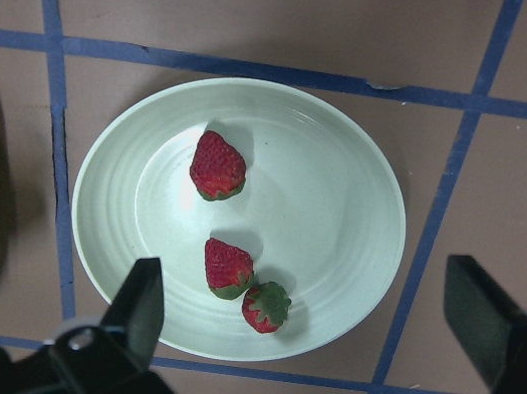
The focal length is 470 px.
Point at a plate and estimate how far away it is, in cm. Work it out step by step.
Location: (317, 218)
Endpoints: (72, 219), (405, 219)
Size in pixels = 405 − 72 = 333 px
Physical size ≈ 19.2 cm
Depth = focal length × physical size / size in pixels = 470 × 19.2 / 333 = 27.1 cm
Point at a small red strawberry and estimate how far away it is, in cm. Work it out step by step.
Location: (266, 301)
Endpoints: (248, 323), (283, 289)
Size in pixels = √((283 − 248)² + (323 − 289)²) = 49 px
Physical size ≈ 3.1 cm
Depth = focal length × physical size / size in pixels = 470 × 3.1 / 49 = 29.7 cm
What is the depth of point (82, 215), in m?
0.278
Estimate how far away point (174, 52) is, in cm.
25.7
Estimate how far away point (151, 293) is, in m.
0.130
